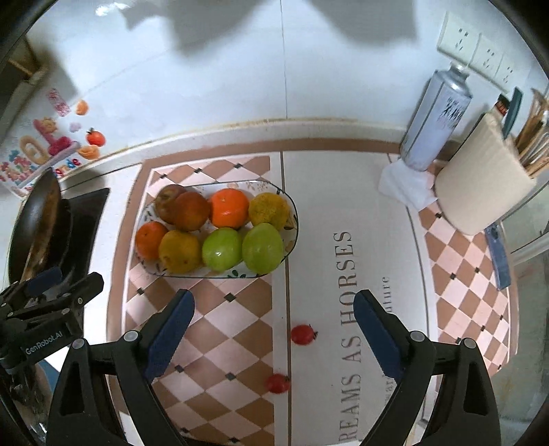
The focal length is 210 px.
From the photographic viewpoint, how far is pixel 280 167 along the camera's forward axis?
15.04 inches

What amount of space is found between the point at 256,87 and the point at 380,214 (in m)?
0.307

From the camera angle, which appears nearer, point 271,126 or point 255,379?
point 255,379

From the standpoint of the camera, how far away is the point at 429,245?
301 mm

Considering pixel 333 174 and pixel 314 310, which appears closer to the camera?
pixel 314 310

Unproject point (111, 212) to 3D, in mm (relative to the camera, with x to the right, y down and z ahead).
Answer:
(-369, -48, 381)

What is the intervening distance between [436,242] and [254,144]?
0.404 meters

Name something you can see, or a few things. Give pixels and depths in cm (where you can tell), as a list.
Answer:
- white spray can [435, 119]: 24.4 cm
- patterned oval plate [291, 219]: 31.2 cm
- beige roll [480, 192]

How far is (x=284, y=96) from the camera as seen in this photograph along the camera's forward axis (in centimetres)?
32.4

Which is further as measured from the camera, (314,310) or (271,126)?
(271,126)

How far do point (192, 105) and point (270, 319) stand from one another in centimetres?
39.2

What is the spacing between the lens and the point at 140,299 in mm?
302

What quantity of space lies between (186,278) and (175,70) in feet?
1.147

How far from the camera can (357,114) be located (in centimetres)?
35.0

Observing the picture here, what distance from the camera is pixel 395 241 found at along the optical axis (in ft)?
1.018

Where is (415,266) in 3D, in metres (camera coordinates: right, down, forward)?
(0.236, 0.055, 0.290)

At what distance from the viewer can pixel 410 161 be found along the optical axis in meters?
0.352

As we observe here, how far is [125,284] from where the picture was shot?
31.3cm
